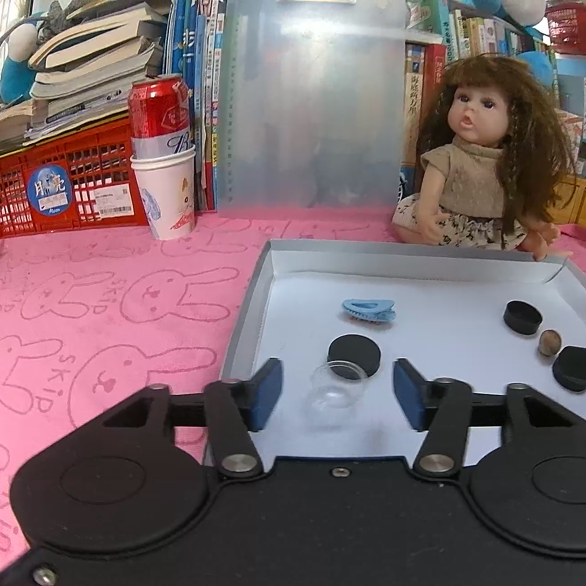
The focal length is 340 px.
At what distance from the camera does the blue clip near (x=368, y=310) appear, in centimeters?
The blue clip near (x=368, y=310) sits about 23.8 centimeters away.
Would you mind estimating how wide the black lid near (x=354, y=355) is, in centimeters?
It measures about 3.3 centimeters.
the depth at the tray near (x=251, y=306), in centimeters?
Looks like 21.5 centimeters.
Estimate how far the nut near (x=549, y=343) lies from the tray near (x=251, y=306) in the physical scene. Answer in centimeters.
About 21.6 centimeters, straight-line.
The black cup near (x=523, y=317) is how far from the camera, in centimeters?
24.3 centimeters from the camera.
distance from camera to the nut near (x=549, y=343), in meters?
Maybe 0.214 meters.
